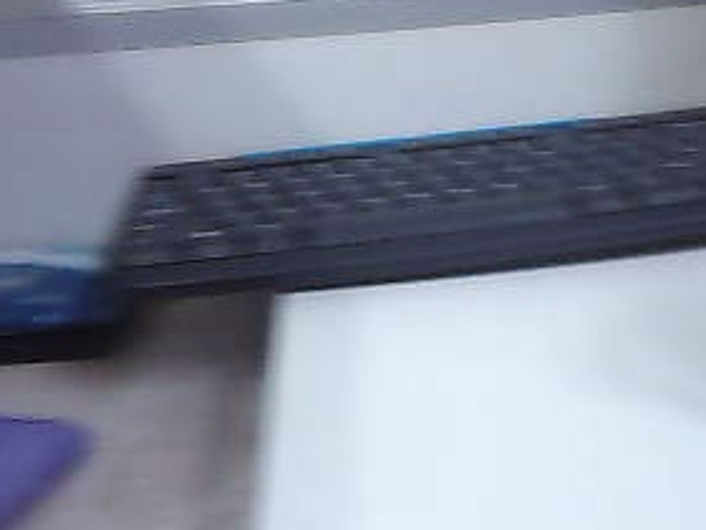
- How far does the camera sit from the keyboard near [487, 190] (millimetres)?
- roughly 498 millimetres
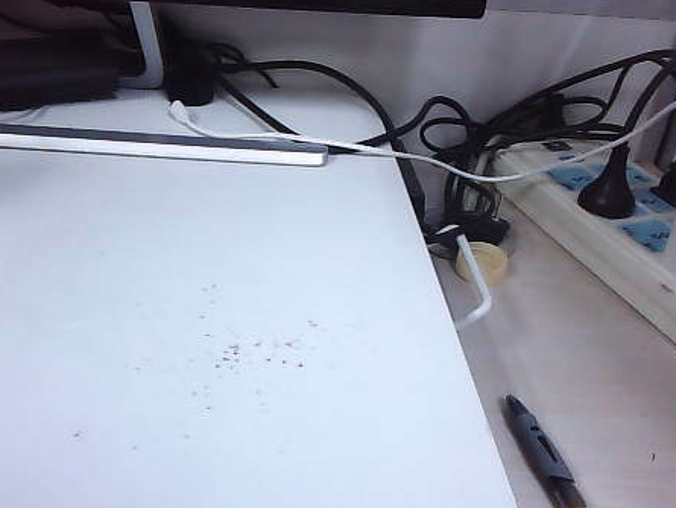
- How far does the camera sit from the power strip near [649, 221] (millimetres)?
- roughly 461 millimetres
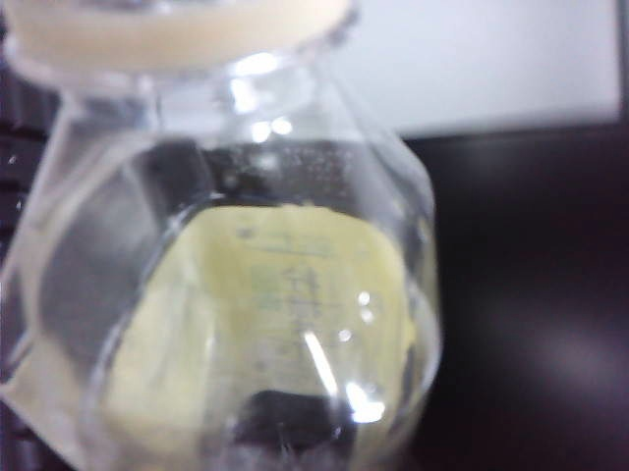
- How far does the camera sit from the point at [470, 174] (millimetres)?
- roughly 190 millimetres
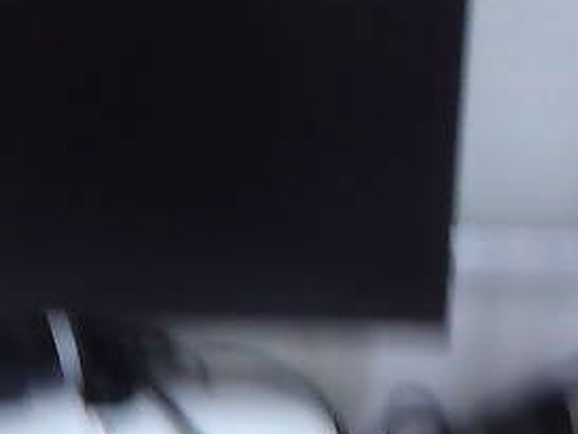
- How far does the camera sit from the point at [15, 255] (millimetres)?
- roughly 534 millimetres
